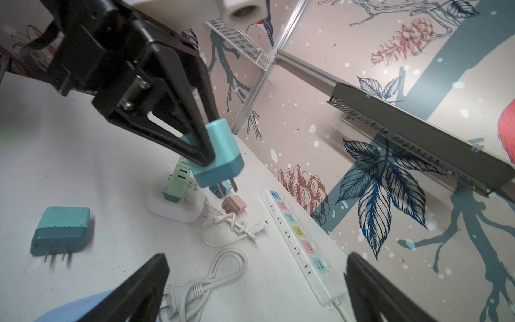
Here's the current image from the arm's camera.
To move the view from the blue socket block at 226,167 over to the plug at 59,234, should the frame pan right or left? Answer in JSON. -> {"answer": "left"}
If the picture were flipped upside down, would the plug at 59,234 be above the blue socket block at 226,167? Answer in JSON. -> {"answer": "yes"}
With a gradient filter shading the lower part of the frame, which of the plug at 59,234 or the blue socket block at 226,167 receives heavier shading? Answer in JSON. -> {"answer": "the plug"}
For a vector drawn from the blue socket block at 226,167 to the plug at 59,234 in image coordinates, does its horizontal component point left or right? Answer in JSON. -> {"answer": "left"}
